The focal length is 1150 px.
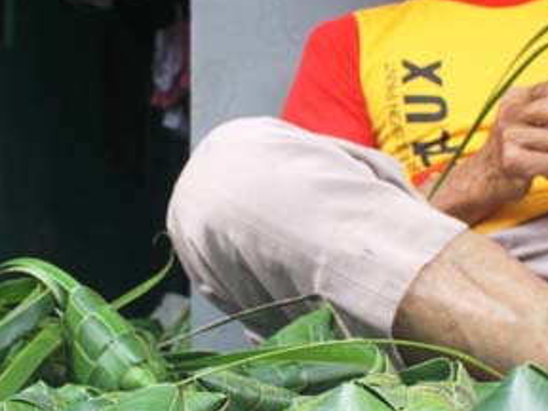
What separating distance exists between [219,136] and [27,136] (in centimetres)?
335

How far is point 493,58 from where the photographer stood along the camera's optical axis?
161cm

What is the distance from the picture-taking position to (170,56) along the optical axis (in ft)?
11.7

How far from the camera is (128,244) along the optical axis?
18.8ft

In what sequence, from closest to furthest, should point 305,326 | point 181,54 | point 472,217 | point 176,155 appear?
point 305,326
point 472,217
point 181,54
point 176,155

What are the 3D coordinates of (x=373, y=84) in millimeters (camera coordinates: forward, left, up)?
(1628, -139, 169)

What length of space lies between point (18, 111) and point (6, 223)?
0.47 m

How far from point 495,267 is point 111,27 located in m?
4.51

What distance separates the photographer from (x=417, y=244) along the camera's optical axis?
108cm

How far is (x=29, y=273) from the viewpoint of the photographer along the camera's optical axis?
971mm

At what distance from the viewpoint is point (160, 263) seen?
5.85 meters

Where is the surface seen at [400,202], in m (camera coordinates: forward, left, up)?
(1.11, -0.12, 0.00)

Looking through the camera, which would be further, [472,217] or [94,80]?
[94,80]

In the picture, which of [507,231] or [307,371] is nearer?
[307,371]

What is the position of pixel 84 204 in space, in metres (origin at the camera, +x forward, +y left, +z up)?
(5.14, 0.85, 0.00)

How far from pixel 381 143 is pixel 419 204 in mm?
505

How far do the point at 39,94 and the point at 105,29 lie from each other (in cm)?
100

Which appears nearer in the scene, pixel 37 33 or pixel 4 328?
pixel 4 328

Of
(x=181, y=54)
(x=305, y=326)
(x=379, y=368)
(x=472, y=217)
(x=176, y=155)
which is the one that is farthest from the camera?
(x=176, y=155)

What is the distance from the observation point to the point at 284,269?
1.15 metres

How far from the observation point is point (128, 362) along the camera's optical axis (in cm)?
84

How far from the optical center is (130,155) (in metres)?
5.52

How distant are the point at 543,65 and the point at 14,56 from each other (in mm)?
3154
